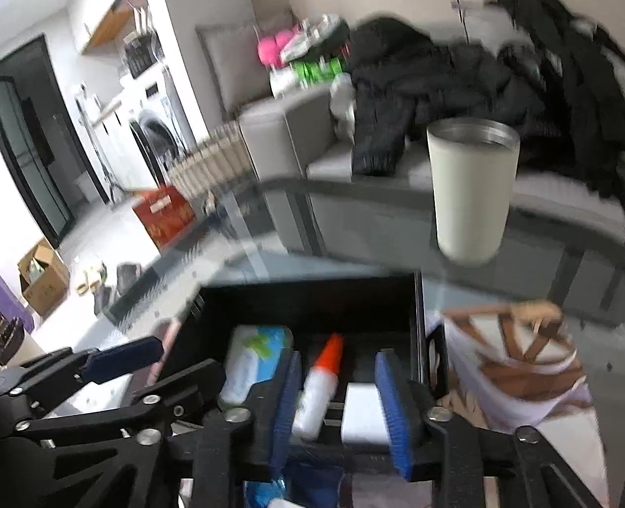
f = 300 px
**Question:** what is distance between pixel 209,324 and pixel 473,354
(in centimetres) Round it. Reply in plain English.
**Answer:** The distance is about 22 cm.

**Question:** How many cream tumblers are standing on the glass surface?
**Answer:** There is one cream tumbler.

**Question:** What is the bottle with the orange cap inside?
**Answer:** The bottle with the orange cap is in a black open box.

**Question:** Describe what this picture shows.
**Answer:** A black robot gripper is held over a glass table in a home, with a sofa piled with dark jackets and a washing machine in the background.

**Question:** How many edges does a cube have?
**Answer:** Twelve edges

